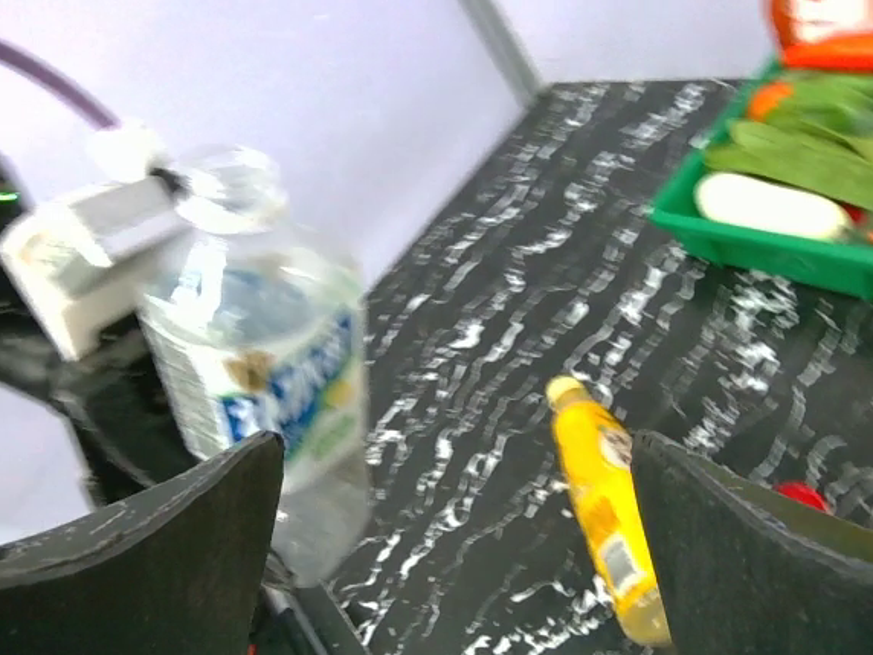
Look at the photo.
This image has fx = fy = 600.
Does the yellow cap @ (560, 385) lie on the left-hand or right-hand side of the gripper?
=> right
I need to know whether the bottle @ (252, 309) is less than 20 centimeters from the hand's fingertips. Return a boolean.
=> true
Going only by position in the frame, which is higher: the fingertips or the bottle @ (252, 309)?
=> the bottle @ (252, 309)
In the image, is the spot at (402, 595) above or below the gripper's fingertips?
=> below
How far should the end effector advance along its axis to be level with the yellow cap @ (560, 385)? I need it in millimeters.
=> ~238 millimeters
